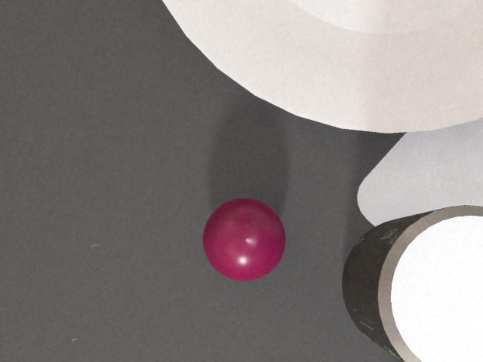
Is the ball small enough across to fit a 2 centimeters opening? Return JSON.
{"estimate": false}
I'm trying to tell which is farther from the camera, the ball or the can. Return JSON.
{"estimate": "ball"}
